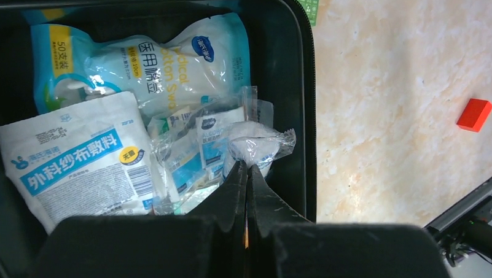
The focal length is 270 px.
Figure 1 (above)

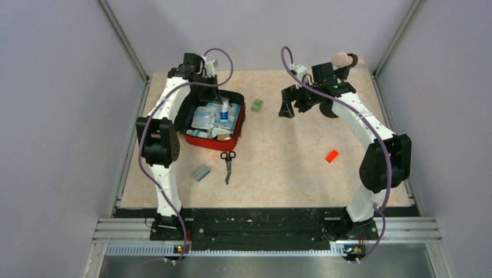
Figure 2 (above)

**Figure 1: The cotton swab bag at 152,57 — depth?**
The camera is 19.5 centimeters from the cotton swab bag at 152,57.

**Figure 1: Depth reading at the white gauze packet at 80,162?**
It's about 20.0 centimeters away.

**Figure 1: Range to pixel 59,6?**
I'd say 13.9 centimeters.

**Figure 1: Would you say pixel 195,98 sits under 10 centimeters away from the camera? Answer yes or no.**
no

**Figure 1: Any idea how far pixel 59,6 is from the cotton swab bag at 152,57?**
Around 6.4 centimeters, point to point.

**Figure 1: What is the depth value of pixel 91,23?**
Maybe 18.4 centimeters.

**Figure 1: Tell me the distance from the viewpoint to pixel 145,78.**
Roughly 19.9 centimeters.

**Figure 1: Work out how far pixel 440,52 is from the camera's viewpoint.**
It's roughly 38.4 centimeters from the lens.

